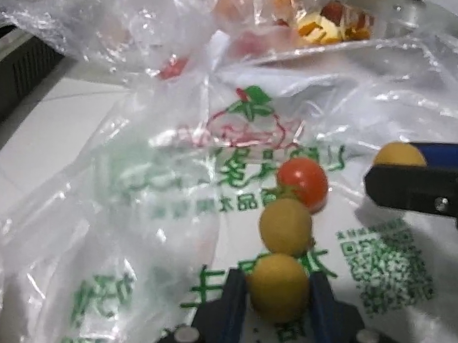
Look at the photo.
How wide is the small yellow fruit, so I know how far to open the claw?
22 mm.

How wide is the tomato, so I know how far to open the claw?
27 mm.

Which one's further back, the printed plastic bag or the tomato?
The printed plastic bag.

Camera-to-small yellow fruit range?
107 mm.

